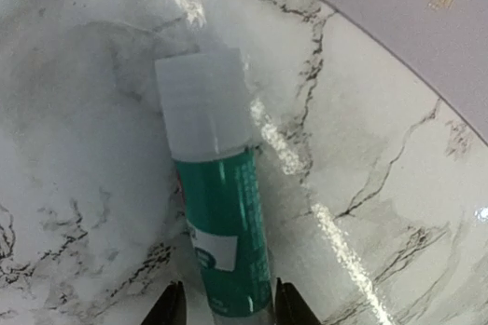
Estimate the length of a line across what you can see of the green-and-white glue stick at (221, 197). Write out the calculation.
True size ≈ 1.7 cm
Endpoints: (185, 203), (258, 191)
Size in pixels = √((258 - 185)² + (203 - 191)²) = 74 px
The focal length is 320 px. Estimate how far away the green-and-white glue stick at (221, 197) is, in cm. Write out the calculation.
Depth = focal length × true size / size in pixels = 320 × 1.7 / 74 = 7.4 cm
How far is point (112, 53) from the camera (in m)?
0.076
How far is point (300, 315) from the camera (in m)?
0.070
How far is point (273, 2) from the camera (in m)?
0.077
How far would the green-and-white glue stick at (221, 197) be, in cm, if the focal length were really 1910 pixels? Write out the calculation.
Depth = focal length × true size / size in pixels = 1910 × 1.7 / 74 = 43.9 cm
